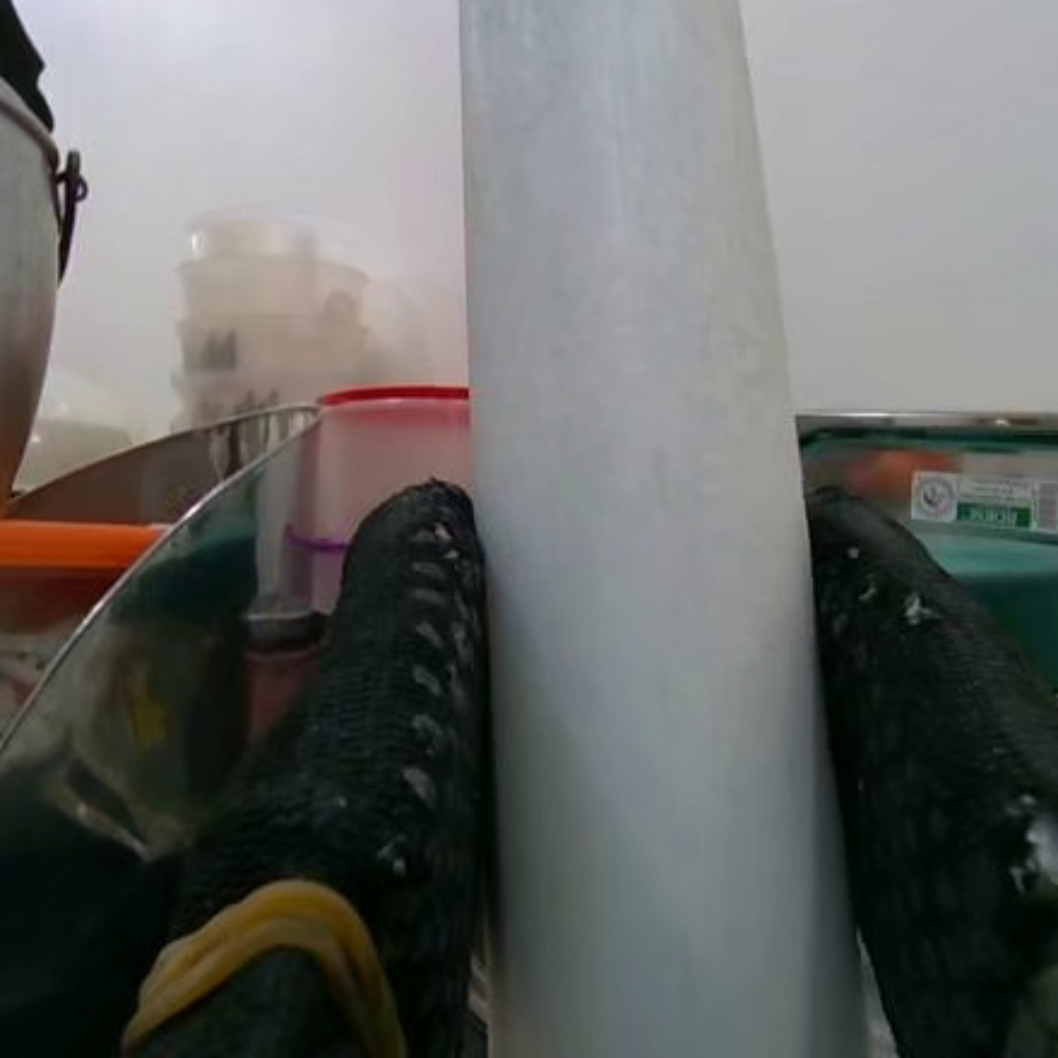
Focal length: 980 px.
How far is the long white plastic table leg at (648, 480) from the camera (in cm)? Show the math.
True size ≈ 2.8 cm
Opposite edges: (476, 487), (798, 475)
Size in pixels = √((798 - 476)² + (487 - 475)²) = 322 px
Depth = focal length · true size / size in pixels = 980 · 2.8 / 322 = 8.5 cm
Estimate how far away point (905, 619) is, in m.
0.071
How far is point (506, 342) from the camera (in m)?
0.089
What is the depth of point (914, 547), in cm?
7.9
